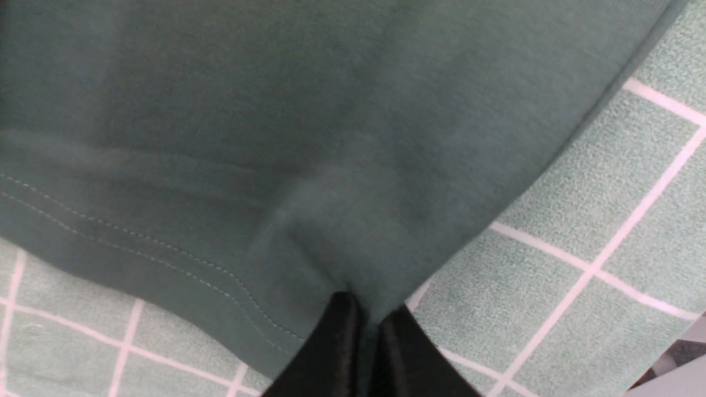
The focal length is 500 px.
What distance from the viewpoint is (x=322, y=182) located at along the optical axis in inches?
4.98

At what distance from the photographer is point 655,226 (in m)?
0.138

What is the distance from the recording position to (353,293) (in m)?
0.115

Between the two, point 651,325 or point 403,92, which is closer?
point 403,92

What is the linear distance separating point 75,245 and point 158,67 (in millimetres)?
63

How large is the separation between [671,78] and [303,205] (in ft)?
0.314

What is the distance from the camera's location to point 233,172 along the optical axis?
0.445 ft

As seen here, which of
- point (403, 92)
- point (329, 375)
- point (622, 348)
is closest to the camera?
point (329, 375)

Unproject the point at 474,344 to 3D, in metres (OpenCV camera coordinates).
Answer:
(0.039, 0.045, 0.162)

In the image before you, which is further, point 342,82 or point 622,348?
point 622,348

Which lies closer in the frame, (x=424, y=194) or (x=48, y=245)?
(x=424, y=194)

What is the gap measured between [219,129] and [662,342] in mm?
146

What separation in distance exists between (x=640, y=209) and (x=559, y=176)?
0.025m

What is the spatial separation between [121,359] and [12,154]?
79 millimetres

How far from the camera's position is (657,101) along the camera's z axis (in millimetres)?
124

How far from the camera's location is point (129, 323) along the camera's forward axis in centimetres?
16.8

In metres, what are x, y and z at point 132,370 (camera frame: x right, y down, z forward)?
(-0.079, 0.059, 0.178)

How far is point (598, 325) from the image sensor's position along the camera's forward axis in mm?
153

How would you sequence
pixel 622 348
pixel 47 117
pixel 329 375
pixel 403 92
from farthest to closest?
pixel 622 348 > pixel 47 117 > pixel 403 92 > pixel 329 375

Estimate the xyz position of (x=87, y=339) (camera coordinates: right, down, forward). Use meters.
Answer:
(-0.093, 0.047, 0.174)

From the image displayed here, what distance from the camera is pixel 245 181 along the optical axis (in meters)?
0.136

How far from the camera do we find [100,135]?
135 millimetres

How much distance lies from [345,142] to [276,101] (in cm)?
2.0
